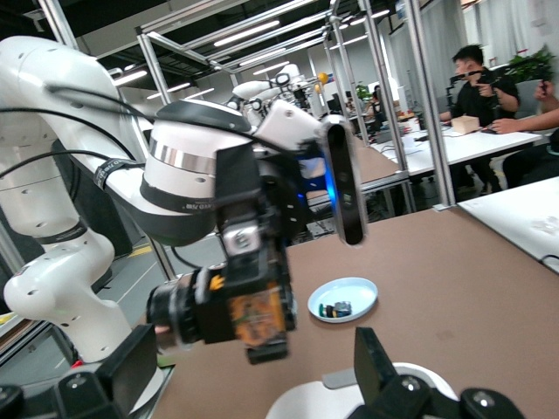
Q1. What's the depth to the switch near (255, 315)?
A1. 220 millimetres

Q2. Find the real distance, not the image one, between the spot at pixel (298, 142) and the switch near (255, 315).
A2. 150 millimetres

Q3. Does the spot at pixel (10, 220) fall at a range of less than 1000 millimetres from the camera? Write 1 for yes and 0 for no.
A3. 1

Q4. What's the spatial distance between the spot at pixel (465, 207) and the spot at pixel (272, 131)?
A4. 1136 millimetres

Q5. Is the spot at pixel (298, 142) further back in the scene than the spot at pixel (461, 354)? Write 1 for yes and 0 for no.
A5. 0

